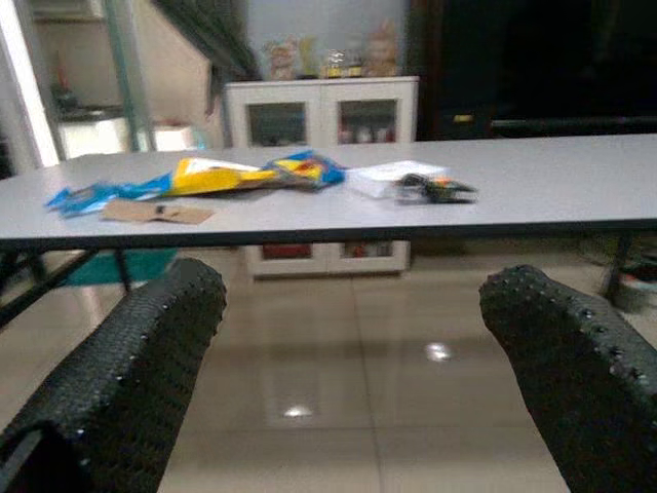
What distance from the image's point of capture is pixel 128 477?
0.061 m

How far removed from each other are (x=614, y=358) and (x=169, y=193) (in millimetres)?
627

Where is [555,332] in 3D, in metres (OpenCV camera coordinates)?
(0.043, 0.017, 0.077)

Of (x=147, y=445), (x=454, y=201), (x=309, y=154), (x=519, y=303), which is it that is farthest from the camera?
(x=309, y=154)

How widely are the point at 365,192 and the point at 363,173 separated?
3.2 centimetres

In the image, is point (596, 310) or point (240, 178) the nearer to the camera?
point (596, 310)

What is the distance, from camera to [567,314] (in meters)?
0.075

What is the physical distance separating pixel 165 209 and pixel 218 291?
0.494m

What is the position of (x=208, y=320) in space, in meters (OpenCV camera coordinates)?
(-0.025, 0.017, 0.091)

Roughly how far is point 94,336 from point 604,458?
0.272 feet

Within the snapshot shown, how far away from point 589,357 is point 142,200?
2.101 ft

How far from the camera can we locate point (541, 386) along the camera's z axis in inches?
3.19

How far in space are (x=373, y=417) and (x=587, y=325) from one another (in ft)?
3.736

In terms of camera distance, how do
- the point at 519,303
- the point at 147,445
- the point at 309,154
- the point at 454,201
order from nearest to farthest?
the point at 147,445 → the point at 519,303 → the point at 454,201 → the point at 309,154

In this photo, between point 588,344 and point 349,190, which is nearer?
point 588,344

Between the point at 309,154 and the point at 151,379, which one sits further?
the point at 309,154

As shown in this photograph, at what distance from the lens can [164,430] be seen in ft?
0.232

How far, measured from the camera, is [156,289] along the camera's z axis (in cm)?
8.0

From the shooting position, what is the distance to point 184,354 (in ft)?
0.258

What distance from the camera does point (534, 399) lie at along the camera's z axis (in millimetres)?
83

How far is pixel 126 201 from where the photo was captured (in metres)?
0.566

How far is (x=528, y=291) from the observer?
0.087 m

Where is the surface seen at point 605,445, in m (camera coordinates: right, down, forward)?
(0.044, 0.032, 0.065)
